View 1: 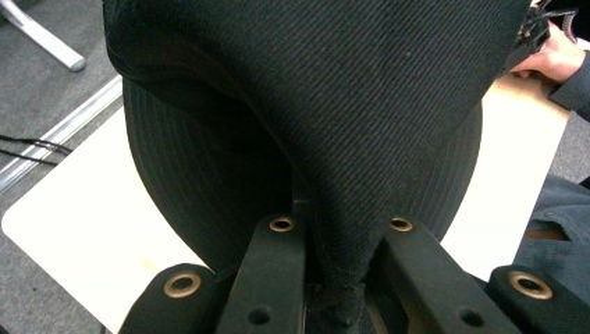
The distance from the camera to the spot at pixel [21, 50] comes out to 1318 millimeters.
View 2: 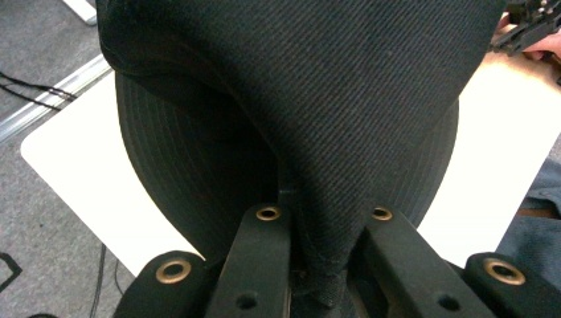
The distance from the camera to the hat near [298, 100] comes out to 59 millimeters.
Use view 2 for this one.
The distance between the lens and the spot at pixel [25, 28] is 1245 millimeters.
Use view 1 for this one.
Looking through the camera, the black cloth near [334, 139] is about 60 millimeters away.
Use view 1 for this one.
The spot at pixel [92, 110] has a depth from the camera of 1206 millimeters.
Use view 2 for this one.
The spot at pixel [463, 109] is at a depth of 454 millimeters.
